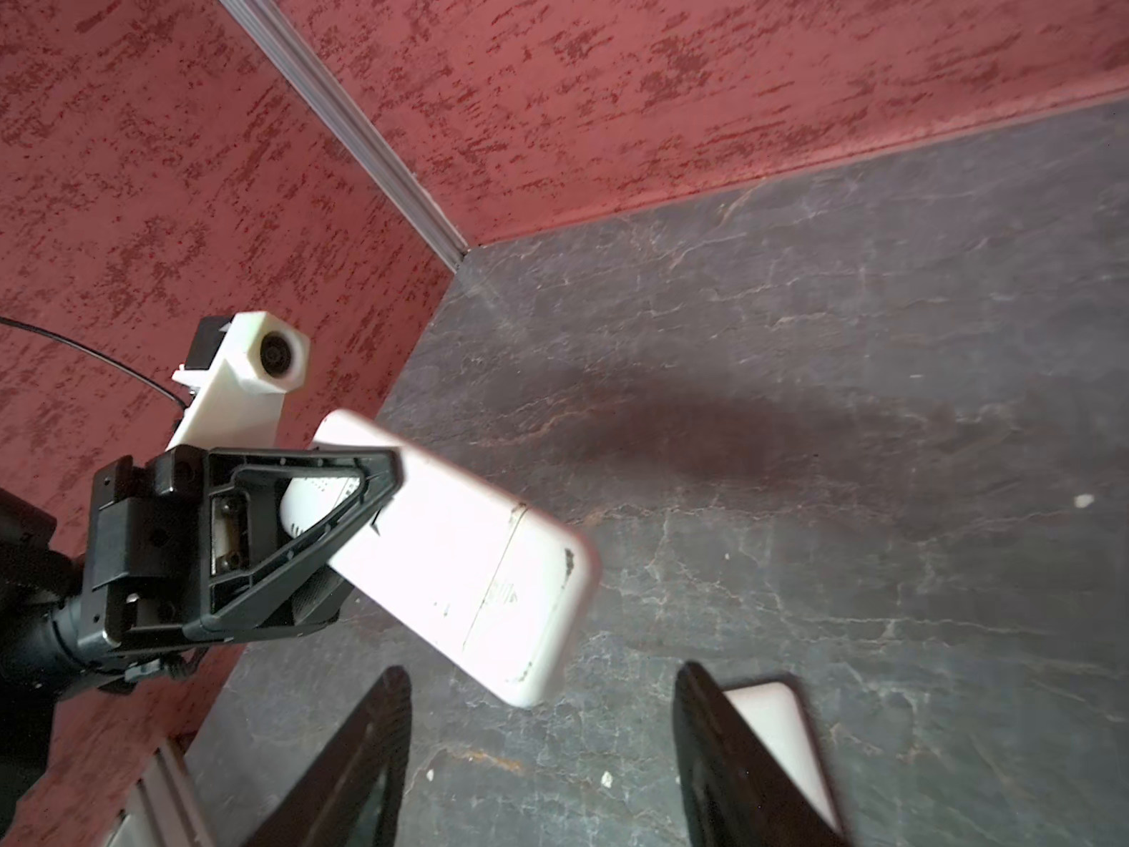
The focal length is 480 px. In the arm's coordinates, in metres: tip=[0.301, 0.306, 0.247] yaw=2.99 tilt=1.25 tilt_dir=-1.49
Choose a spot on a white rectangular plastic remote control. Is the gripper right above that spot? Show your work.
White rectangular plastic remote control: at (451, 556)
Where the gripper would land: (799, 789)
Gap right in the picture: about -0.054 m
Gap up in the picture: about 0.053 m
Picture right, in the arm's axes = (cos(yaw), sin(yaw)) = (cos(2.99), sin(2.99)) = (-0.989, 0.151)
Picture up, in the arm's axes = (-sin(yaw), cos(yaw)) = (-0.151, -0.989)
Move = gap right * picture right + gap up * picture up = -0.054 * (-0.989, 0.151) + 0.053 * (-0.151, -0.989) = (0.045, -0.061) m
Goal = tip + move = (0.301, 0.306) + (0.045, -0.061) = (0.346, 0.245) m
Length of the move = sqrt(0.045^2 + (-0.061)^2) = 0.076 m
Lined up (within 0.02 m)? 0.076 >= 0.02, so no
